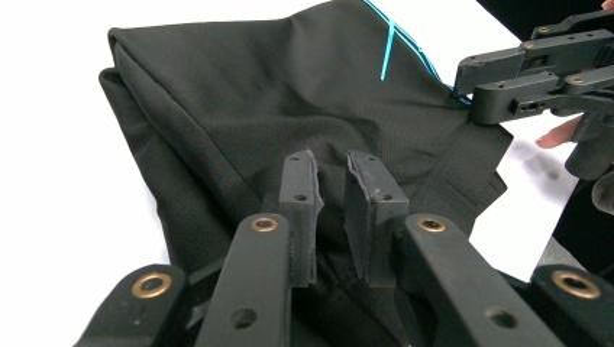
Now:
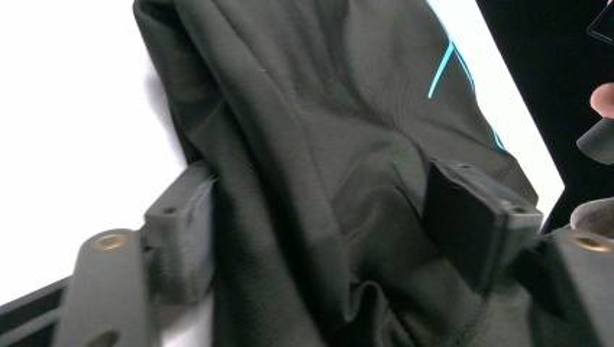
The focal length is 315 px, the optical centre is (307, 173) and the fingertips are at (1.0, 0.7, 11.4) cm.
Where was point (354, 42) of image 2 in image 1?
[298, 54]
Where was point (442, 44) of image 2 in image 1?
[383, 30]
